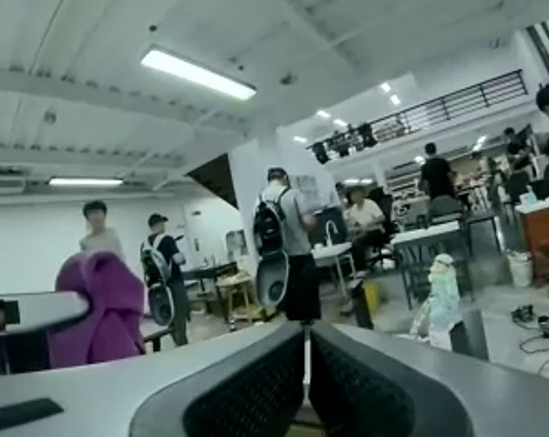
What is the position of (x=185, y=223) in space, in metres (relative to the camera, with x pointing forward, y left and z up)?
(5.022, 1.632, -0.097)

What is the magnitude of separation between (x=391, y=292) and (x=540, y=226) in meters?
1.779

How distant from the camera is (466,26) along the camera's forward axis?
7.031ft

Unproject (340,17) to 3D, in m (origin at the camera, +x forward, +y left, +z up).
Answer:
(2.055, -0.557, 1.804)

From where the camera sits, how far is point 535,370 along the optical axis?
108.4 cm

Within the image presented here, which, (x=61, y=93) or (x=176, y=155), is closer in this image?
(x=61, y=93)

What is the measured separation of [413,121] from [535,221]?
3.010 metres

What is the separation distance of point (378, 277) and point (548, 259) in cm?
191.3

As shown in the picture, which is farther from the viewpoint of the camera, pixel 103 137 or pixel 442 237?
pixel 103 137

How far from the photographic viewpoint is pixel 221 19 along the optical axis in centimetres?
187.7

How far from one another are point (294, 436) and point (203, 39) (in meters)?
2.626

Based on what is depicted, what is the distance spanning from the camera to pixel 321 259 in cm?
315.6

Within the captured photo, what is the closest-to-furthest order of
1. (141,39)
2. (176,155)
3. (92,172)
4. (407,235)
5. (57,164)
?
(141,39) → (407,235) → (57,164) → (92,172) → (176,155)

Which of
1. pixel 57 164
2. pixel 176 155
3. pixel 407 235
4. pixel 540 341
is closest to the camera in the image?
pixel 540 341

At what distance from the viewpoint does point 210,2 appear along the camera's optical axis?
167.9 centimetres

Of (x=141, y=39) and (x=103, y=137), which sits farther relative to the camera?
(x=103, y=137)

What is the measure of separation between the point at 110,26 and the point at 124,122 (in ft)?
5.621

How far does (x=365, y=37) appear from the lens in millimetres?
2394

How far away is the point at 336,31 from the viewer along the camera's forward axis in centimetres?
225.8

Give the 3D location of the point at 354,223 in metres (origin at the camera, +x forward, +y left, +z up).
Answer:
(3.654, -1.083, -0.073)

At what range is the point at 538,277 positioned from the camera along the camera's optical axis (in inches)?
78.91

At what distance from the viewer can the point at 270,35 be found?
2188 millimetres

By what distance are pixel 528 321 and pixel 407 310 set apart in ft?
4.101
